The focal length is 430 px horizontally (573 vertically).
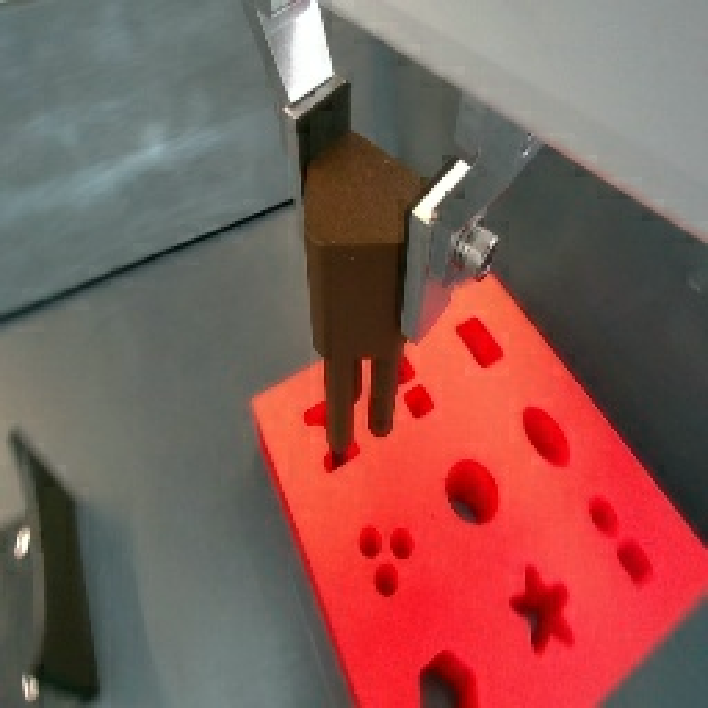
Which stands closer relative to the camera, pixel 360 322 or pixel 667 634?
pixel 360 322

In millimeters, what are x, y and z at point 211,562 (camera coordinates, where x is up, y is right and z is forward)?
(-115, -99, 315)

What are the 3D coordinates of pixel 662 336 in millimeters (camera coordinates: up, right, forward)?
(10, 238, 322)

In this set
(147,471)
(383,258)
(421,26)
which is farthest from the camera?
(147,471)

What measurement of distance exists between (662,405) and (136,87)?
52.5 centimetres

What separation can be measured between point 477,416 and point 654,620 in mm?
137

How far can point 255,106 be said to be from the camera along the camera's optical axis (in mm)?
476

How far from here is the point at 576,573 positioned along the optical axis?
267 mm

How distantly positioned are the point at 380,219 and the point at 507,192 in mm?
335

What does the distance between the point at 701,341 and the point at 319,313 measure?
11.92 inches

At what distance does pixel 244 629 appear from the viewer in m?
0.295

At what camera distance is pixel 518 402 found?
12.79 inches

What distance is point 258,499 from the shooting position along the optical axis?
13.30 inches

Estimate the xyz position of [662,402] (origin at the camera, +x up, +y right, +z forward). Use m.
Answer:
(-0.028, 0.245, 0.331)

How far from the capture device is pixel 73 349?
39.9cm

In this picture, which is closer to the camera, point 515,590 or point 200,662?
point 515,590

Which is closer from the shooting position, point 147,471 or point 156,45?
point 147,471

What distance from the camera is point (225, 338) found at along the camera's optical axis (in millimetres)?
409

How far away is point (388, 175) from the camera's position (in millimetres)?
132

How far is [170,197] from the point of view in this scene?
1.485 feet

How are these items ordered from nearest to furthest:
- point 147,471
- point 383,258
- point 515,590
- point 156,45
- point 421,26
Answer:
point 421,26
point 383,258
point 515,590
point 147,471
point 156,45

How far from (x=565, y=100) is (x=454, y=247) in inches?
2.02

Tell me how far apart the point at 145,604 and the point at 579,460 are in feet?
1.035
